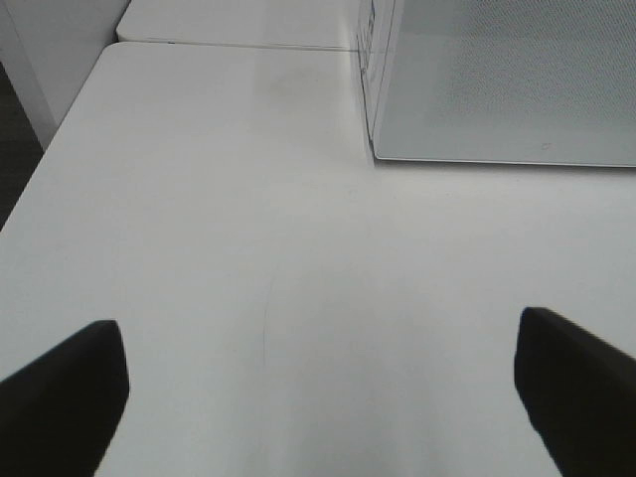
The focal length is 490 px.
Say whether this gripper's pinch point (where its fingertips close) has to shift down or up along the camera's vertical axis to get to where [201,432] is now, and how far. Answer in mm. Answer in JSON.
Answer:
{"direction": "down", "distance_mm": 116}

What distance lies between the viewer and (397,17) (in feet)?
1.366

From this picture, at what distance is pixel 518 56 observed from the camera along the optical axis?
43.3 cm

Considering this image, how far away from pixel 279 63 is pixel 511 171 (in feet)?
1.078

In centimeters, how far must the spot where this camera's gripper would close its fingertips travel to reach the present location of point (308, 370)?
26.4

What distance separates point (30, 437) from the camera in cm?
8.3

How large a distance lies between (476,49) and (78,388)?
0.418 m

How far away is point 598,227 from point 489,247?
0.394 ft

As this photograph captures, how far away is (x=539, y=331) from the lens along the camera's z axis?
10.9 centimetres

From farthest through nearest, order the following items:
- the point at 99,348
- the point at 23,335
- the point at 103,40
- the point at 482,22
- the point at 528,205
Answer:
1. the point at 103,40
2. the point at 528,205
3. the point at 482,22
4. the point at 23,335
5. the point at 99,348

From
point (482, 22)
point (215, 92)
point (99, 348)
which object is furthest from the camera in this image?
point (215, 92)

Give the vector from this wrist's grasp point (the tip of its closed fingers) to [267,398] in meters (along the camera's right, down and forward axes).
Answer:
(-0.035, 0.100, 0.234)

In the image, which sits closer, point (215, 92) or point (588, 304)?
point (588, 304)

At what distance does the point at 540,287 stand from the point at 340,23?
1.629 feet

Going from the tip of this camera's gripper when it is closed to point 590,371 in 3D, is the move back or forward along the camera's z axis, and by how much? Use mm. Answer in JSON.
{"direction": "back", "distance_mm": 29}

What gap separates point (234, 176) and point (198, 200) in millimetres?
48

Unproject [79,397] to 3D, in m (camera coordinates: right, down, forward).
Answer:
(-0.047, 0.036, 0.099)

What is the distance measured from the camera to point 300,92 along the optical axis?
24.27 inches

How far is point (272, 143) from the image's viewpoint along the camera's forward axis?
548mm

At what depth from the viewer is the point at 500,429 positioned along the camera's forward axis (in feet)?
1.147

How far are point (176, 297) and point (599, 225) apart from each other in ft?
1.338

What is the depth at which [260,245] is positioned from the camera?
1.476ft

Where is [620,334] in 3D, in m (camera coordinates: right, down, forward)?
(0.249, 0.096, 0.406)

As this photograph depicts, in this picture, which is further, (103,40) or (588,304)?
(103,40)

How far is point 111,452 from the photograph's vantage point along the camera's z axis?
32.6cm

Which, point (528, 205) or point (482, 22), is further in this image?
point (528, 205)

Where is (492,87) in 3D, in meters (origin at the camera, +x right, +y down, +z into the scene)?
(0.163, -0.119, 0.457)
